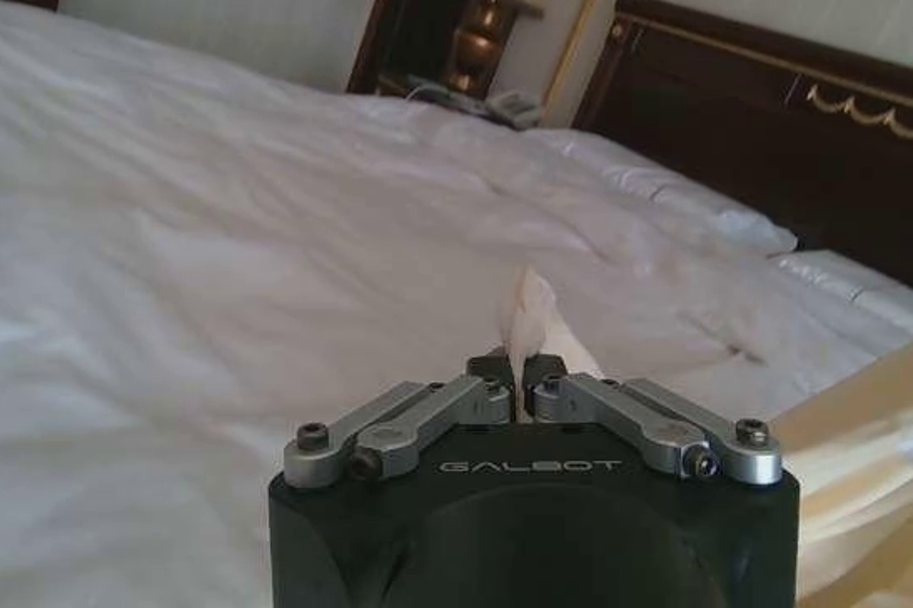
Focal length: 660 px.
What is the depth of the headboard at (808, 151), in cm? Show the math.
Real size ≈ 51.9 cm
Opposite edges: (783, 224), (844, 50)
Size in the image = sqrt((844 - 783)^2 + (224 - 50)^2) = 184 px
Distance from the camera = focal length * real size / size in the image = 660 * 51.9 / 184 = 186.2 cm
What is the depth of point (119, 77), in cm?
104.1
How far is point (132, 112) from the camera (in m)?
0.917
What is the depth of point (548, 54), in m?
2.755
